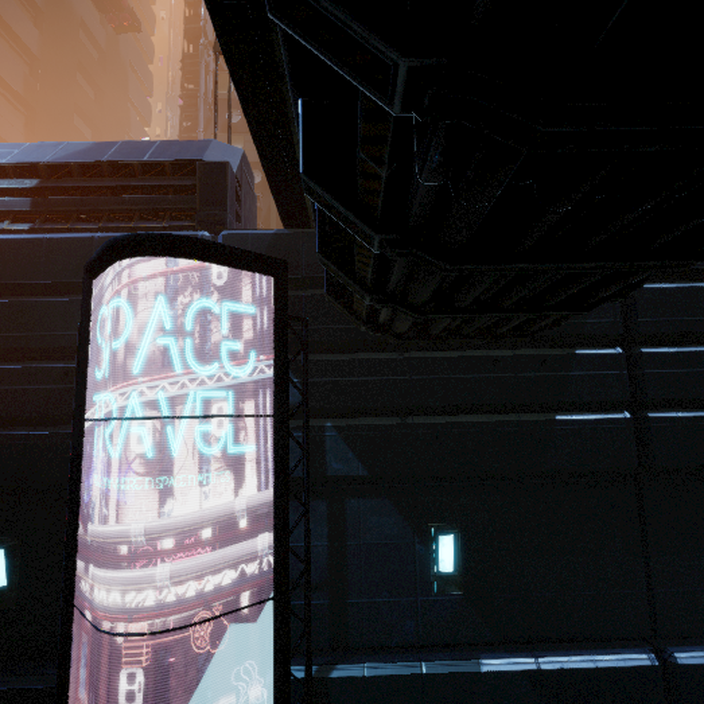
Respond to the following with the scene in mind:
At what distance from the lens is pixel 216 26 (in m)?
3.30

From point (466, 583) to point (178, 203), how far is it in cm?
709

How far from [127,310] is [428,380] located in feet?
14.4

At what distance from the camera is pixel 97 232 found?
268 inches

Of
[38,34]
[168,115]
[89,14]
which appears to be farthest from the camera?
[168,115]

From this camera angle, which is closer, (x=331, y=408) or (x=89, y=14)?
(x=331, y=408)

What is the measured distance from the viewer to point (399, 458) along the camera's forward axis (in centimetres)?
588

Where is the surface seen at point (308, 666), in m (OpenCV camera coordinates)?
(-0.54, 3.98, 5.39)

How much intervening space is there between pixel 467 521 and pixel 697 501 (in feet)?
10.8

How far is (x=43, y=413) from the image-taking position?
596 centimetres

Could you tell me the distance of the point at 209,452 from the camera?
6067 mm

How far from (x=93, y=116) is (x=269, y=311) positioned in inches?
1259

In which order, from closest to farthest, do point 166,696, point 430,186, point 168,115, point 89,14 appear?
point 430,186
point 166,696
point 89,14
point 168,115

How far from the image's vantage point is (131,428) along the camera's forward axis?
596cm

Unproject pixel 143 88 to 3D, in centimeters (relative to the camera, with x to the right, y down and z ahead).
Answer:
(-1795, -2270, 3757)

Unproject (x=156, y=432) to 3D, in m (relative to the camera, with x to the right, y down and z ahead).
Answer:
(-2.68, 1.11, 5.92)

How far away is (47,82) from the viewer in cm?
2480

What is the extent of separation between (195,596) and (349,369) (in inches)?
146

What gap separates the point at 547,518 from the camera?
5.98 m

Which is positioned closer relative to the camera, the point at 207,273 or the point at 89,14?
the point at 207,273

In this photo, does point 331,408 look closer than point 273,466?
No

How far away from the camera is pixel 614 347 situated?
6.21 meters

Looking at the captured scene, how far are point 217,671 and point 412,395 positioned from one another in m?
4.41
